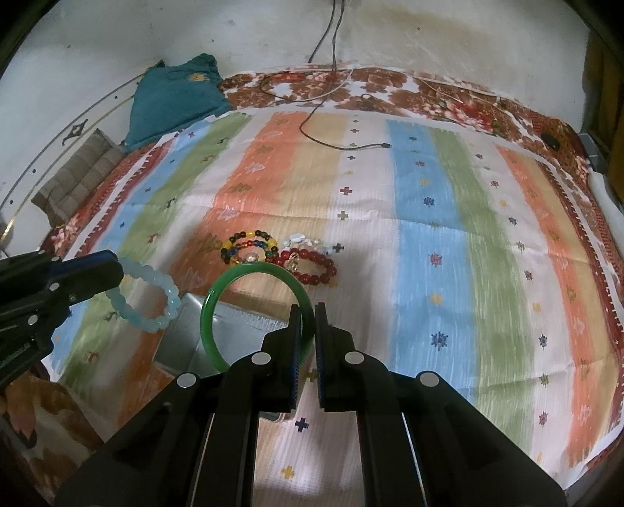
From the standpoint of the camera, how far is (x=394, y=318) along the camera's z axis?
25.9 cm

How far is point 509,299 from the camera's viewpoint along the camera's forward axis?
9.90 inches

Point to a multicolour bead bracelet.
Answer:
[250,244]

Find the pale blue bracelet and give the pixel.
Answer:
(172, 302)

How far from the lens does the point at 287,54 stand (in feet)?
2.367

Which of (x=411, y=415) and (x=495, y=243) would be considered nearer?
(x=411, y=415)

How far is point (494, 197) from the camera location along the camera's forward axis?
14.38 inches

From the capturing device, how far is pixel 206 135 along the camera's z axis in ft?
1.857

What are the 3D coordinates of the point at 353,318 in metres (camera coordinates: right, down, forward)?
(0.048, 0.072, 0.264)

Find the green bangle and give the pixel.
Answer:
(256,268)

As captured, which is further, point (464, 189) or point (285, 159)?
point (285, 159)

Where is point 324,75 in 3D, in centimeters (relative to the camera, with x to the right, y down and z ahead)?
(5.0, -67.8, 71.9)

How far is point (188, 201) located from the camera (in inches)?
15.87

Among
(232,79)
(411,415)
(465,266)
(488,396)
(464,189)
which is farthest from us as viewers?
(232,79)

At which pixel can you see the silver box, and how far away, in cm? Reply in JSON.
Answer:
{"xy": [234, 328], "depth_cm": 26.0}

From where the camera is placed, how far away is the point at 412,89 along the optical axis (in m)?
0.626

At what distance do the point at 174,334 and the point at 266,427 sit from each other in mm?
136

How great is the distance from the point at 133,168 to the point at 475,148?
3.123 feet

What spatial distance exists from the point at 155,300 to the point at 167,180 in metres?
0.318

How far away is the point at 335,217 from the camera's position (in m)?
0.355

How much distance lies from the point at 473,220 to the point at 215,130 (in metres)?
0.661
